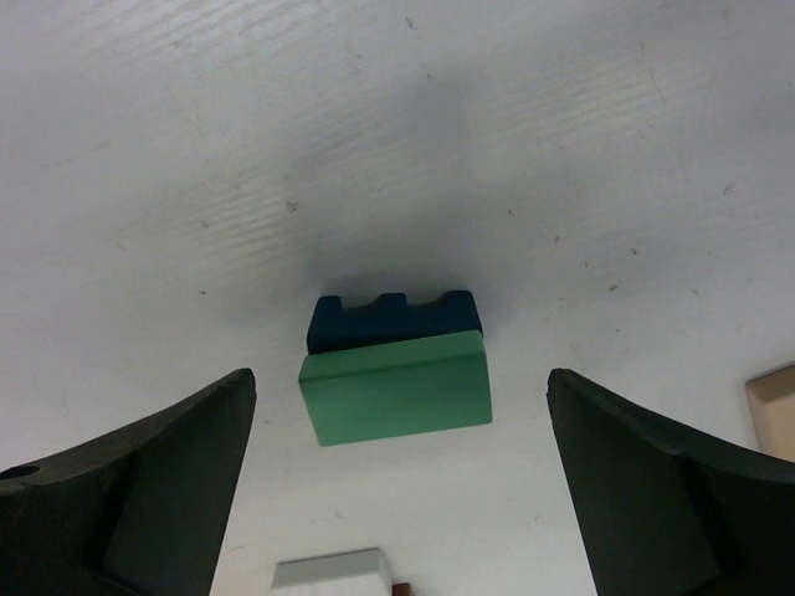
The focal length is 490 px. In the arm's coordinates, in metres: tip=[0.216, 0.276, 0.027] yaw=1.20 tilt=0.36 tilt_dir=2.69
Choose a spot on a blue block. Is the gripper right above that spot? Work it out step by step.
Blue block: at (388, 319)
Going straight down, the gripper lands at: (402, 359)
Error right in the image ≈ -0.005 m
Error up in the image ≈ 0.002 m
Image right, in the arm's axes = (cos(yaw), sin(yaw)) = (cos(1.20), sin(1.20)) = (0.362, 0.932)
Image up, in the arm's axes = (-sin(yaw), cos(yaw)) = (-0.932, 0.362)
Move = error right × image right + error up × image up = -0.005 × (0.362, 0.932) + 0.002 × (-0.932, 0.362) = (-0.004, -0.004) m
New position = tip + move = (0.216, 0.276) + (-0.004, -0.004) = (0.212, 0.272) m
Length of the move = √((-0.004)² + (-0.004)²) = 0.006 m
Lined up (within 0.02 m)? 0.006 < 0.02, so yes
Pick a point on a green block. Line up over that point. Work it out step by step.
Green block: at (417, 385)
Going straight down, the gripper lands at: (402, 359)
Error right in the image ≈ 0.004 m
Error up in the image ≈ -0.007 m
Image right, in the arm's axes = (cos(yaw), sin(yaw)) = (cos(1.20), sin(1.20)) = (0.362, 0.932)
Image up, in the arm's axes = (-sin(yaw), cos(yaw)) = (-0.932, 0.362)
Move = error right × image right + error up × image up = 0.004 × (0.362, 0.932) + (-0.007) × (-0.932, 0.362) = (0.008, 0.001) m
New position = tip + move = (0.216, 0.276) + (0.008, 0.001) = (0.224, 0.277) m
Length of the move = √(0.008² + 0.001²) = 0.008 m
Lined up before the move (within 0.02 m)? 0.008 < 0.02, so yes
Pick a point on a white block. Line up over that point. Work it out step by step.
White block: at (352, 574)
Going straight down, the gripper lands at: (402, 359)
Error right in the image ≈ -0.027 m
Error up in the image ≈ -0.155 m
Image right, in the arm's axes = (cos(yaw), sin(yaw)) = (cos(1.20), sin(1.20)) = (0.362, 0.932)
Image up, in the arm's axes = (-sin(yaw), cos(yaw)) = (-0.932, 0.362)
Move = error right × image right + error up × image up = -0.027 × (0.362, 0.932) + (-0.155) × (-0.932, 0.362) = (0.135, -0.081) m
New position = tip + move = (0.216, 0.276) + (0.135, -0.081) = (0.351, 0.195) m
Length of the move = √(0.135² + (-0.081)²) = 0.157 m
Lined up before the move (within 0.02 m)? 0.157 ≥ 0.02, so no
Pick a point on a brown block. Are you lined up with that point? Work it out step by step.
Brown block: at (772, 391)
Going straight down, the gripper lands at: (402, 359)
Error right in the image ≈ 0.158 m
Error up in the image ≈ -0.045 m
Image right, in the arm's axes = (cos(yaw), sin(yaw)) = (cos(1.20), sin(1.20)) = (0.362, 0.932)
Image up, in the arm's axes = (-sin(yaw), cos(yaw)) = (-0.932, 0.362)
Move = error right × image right + error up × image up = 0.158 × (0.362, 0.932) + (-0.045) × (-0.932, 0.362) = (0.099, 0.131) m
New position = tip + move = (0.216, 0.276) + (0.099, 0.131) = (0.315, 0.407) m
Length of the move = √(0.099² + 0.131²) = 0.164 m
Lined up (within 0.02 m)? 0.164 ≥ 0.02, so no
